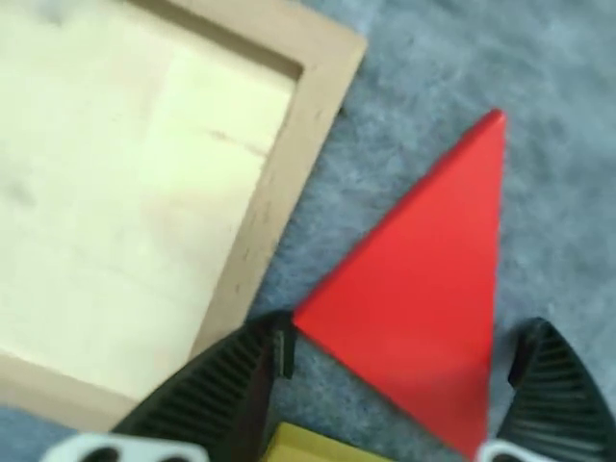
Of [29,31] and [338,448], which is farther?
[338,448]

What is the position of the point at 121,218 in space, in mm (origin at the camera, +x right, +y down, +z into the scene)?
(-48, -3, 104)

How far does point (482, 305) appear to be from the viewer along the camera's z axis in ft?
0.332

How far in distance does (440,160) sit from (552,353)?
48 millimetres

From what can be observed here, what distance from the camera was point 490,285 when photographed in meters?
0.099

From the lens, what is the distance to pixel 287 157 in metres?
0.092

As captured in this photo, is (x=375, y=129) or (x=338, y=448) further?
(x=338, y=448)

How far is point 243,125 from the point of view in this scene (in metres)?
0.096

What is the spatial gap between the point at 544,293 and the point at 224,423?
8.0 cm

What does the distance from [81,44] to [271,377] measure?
3.36 inches

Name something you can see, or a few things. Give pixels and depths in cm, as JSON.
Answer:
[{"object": "red triangle", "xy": [423, 269], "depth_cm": 9.9}, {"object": "yellow triangle", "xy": [319, 449], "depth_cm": 12.0}]

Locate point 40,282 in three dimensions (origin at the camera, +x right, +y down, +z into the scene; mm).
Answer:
(-71, 13, 111)

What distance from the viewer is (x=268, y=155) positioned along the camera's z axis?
9.8cm

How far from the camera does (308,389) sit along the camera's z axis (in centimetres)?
12.1

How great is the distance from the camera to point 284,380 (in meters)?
0.120

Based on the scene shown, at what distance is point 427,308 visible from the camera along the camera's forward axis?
0.335ft

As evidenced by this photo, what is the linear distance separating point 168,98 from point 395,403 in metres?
0.098
